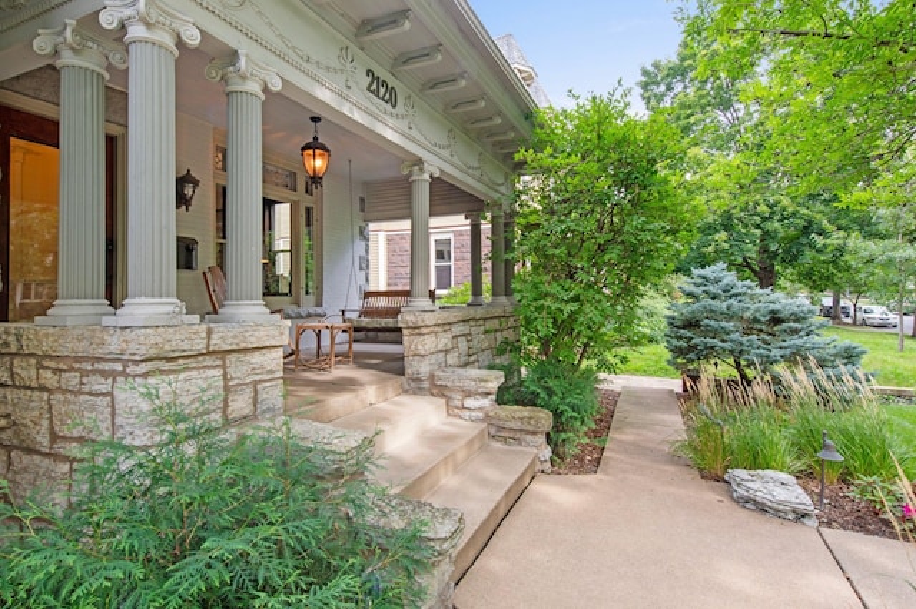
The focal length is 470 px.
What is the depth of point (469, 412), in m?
3.91
